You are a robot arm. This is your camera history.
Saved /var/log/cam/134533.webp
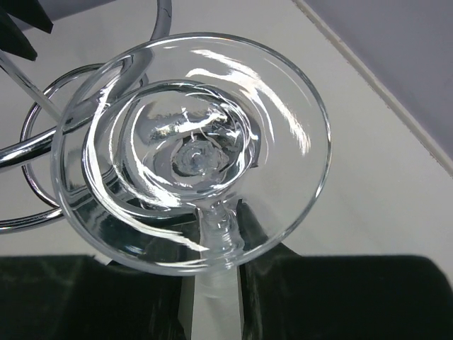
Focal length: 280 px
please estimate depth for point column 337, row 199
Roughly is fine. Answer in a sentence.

The distance from the camera to point column 337, row 199 is 297 millimeters.

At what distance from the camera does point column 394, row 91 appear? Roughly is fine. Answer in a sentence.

The estimated depth of point column 394, row 91 from the camera is 354 millimeters.

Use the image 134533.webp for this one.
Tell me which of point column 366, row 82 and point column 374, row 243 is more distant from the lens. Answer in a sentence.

Of point column 366, row 82 and point column 374, row 243, the one sitting further away is point column 366, row 82.

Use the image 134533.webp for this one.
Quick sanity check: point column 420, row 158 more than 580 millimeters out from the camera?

Nope.

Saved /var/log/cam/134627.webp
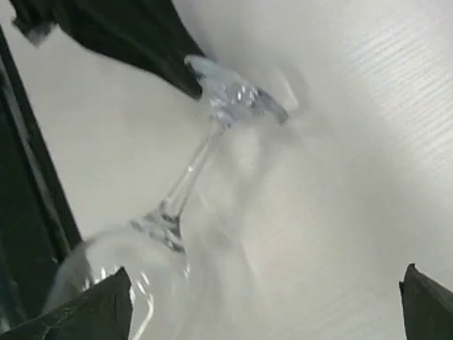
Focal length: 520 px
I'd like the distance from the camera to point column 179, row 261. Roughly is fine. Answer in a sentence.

Point column 179, row 261 is at a depth of 354 millimeters.

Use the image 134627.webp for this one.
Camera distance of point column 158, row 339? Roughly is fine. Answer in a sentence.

In camera coordinates, point column 158, row 339 has a depth of 351 millimeters.

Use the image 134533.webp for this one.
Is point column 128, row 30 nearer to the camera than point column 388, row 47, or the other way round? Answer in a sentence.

Looking at point column 388, row 47 and point column 128, row 30, the camera sits closer to point column 388, row 47.

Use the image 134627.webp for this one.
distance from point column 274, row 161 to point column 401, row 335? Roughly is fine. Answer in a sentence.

A straight line from point column 274, row 161 to point column 401, row 335 would be 133 millimeters long.

